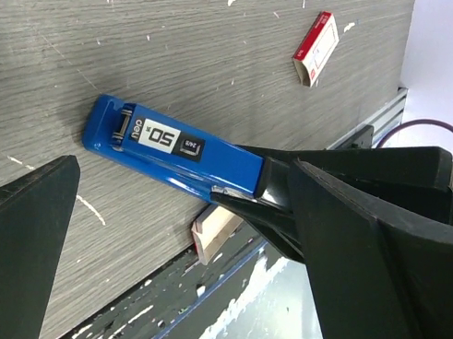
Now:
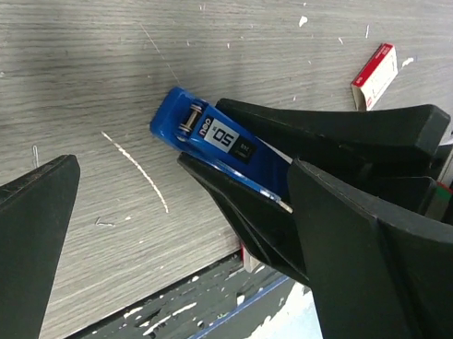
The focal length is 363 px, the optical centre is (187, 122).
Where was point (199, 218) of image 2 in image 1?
[143, 223]
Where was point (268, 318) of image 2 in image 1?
[232, 301]
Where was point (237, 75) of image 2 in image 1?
[164, 68]
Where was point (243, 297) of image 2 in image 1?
[203, 287]
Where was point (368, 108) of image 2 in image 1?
[312, 80]
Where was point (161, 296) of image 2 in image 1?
[112, 308]
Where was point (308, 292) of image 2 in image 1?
[272, 267]
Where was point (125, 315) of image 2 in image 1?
[74, 336]
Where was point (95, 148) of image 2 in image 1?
[3, 175]
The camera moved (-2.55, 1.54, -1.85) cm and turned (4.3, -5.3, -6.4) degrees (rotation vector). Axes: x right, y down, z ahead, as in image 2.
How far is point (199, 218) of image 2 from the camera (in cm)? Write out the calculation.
In image 1: (143, 223)
Lens distortion: small
With the camera's turn undone = (143, 223) rotated by (-4.3, 5.3, 6.4) degrees = (163, 248)
Disparity in x = 163 - 199 = -36 px
Pixels from centre = 163 - 187 = -24 px
Depth = (focal length · move right - pixels from centre · move ahead) / disparity = (363 · (-2.55) - (-24) · (-1.85)) / (-36) = (-925.65 - 44.4) / (-36) = -970.05 / (-36) = 26.9 cm
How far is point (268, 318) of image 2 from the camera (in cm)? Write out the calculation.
In image 1: (232, 301)
Lens distortion: small
With the camera's turn undone = (232, 301) rotated by (-4.3, 5.3, 6.4) degrees = (246, 345)
Disparity in y = 345 - 318 = 27 px
Pixels from centre = 345 - 122 = 223 px
Depth = (focal length · move down - pixels from centre · move ahead) / disparity = (363 · 1.54 - 223 · (-1.85)) / 27 = (559.02 - (-412.55)) / 27 = 971.57 / 27 = 36.0 cm
